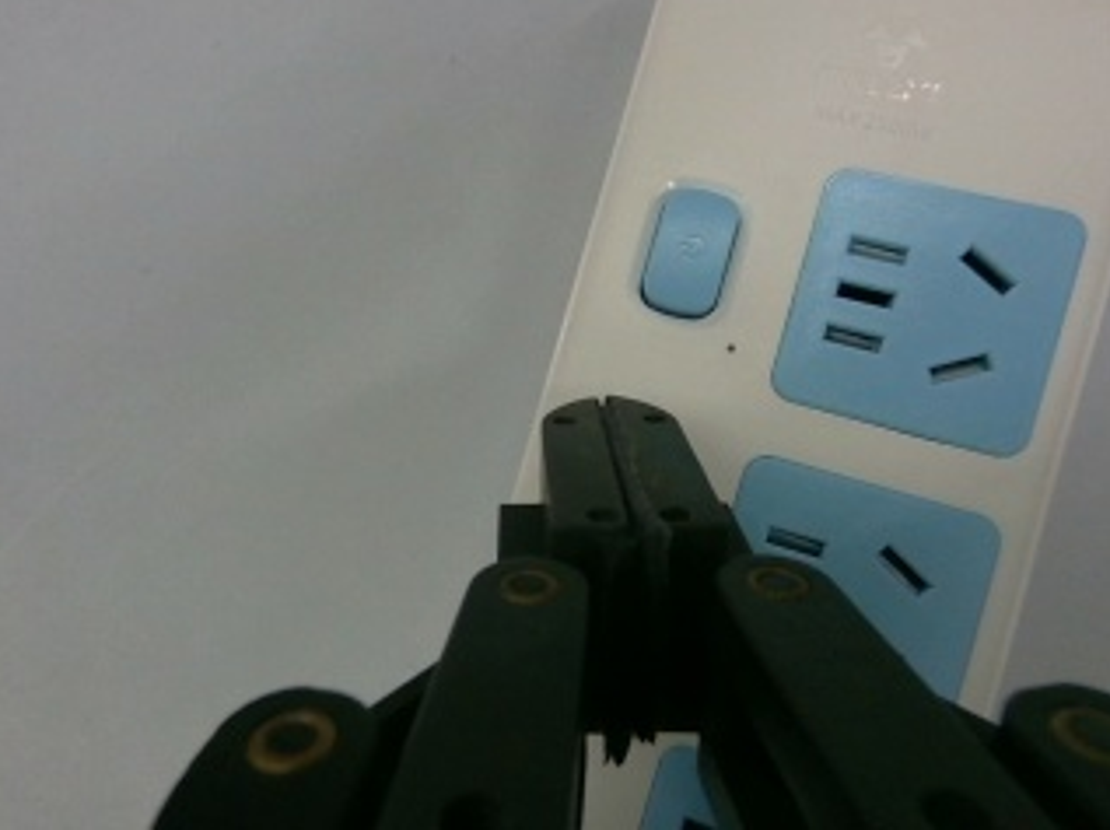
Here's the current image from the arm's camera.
Q1. What would a ruler say the blue switch is, lengthwise? I need it in millimetres.
A1. 19 mm

Q2. I'd like to know the width of the blue switch. I need it in millimetres.
A2. 11 mm

Q3. The blue switch is how far from the camera?
A: 109 mm
B: 316 mm
C: 186 mm
D: 64 mm
A3. A

Q4. Find the real distance, not the image one, between the power strip at (887, 253) and the blue switch at (691, 253).
A: 27 mm
B: 47 mm
C: 15 mm
D: 84 mm
A4. A

